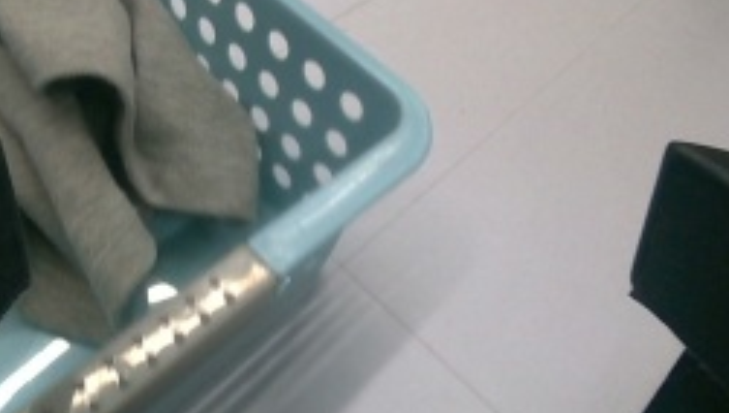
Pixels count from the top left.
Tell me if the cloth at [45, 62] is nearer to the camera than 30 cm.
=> yes
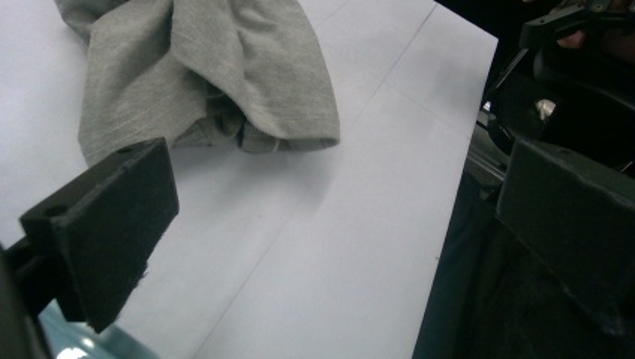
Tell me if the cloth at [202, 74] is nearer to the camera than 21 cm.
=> yes
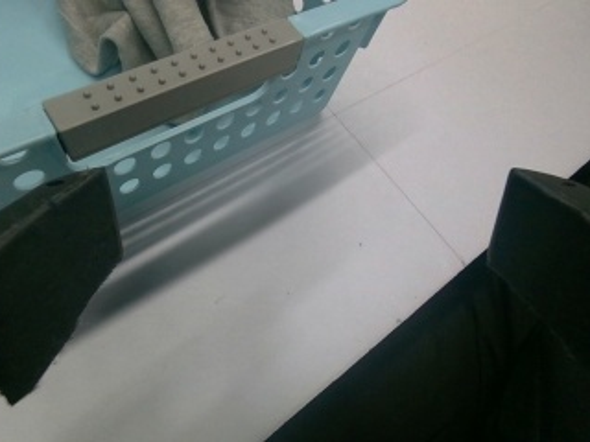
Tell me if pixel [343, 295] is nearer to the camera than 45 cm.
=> yes
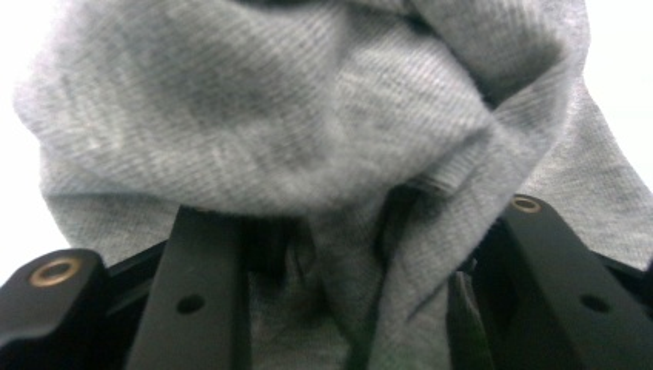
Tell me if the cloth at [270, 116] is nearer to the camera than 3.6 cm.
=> no
